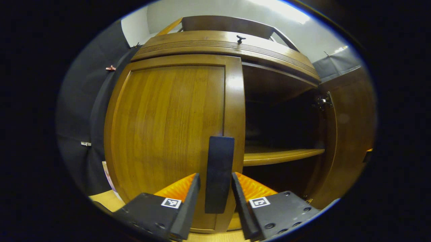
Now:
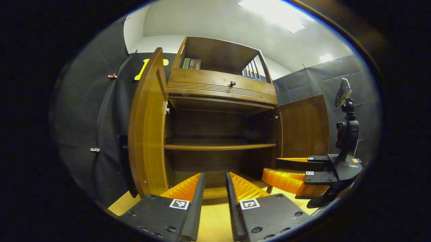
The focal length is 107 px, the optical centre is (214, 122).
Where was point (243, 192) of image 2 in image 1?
on the gripper
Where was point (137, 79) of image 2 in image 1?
hidden
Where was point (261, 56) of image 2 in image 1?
[280, 33]
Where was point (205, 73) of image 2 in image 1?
[201, 32]
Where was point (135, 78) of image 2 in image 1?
hidden
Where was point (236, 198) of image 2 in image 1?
on the gripper
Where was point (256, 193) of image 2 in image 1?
on the gripper
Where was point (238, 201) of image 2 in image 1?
on the gripper
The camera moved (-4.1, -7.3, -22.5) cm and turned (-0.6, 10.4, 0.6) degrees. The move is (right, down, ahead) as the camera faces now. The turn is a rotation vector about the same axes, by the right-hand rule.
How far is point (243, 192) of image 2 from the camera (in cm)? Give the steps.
Match in image 1: it moves with the camera, so can't triangulate
Estimated depth ≈ 7.2 cm
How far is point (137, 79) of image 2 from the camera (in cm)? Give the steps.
Match in image 1: hidden, so can't triangulate
Estimated depth ≈ 68.7 cm
